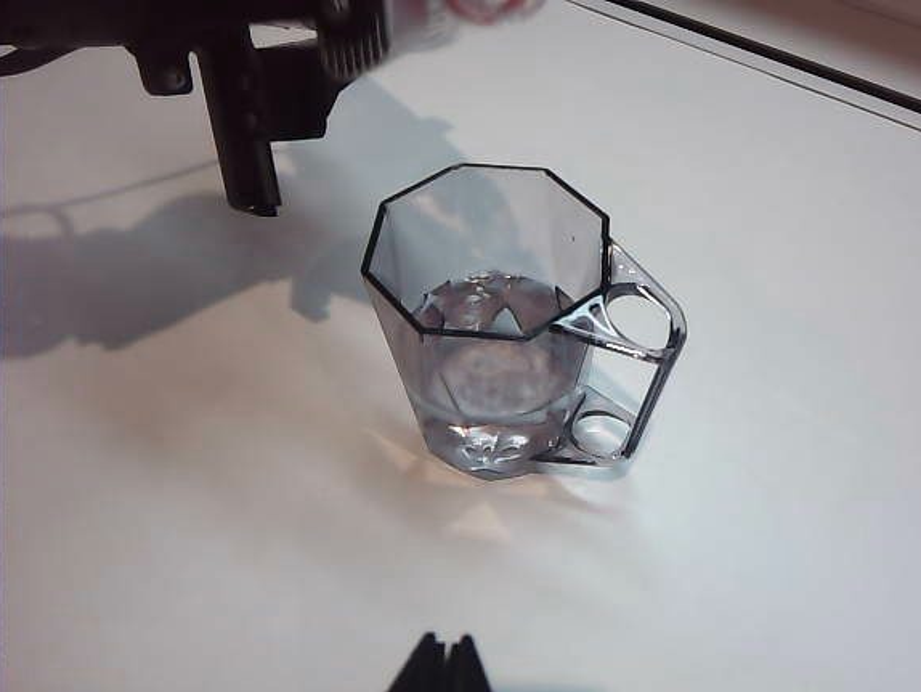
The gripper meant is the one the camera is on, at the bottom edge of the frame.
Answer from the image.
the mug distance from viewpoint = 28.3 centimeters.
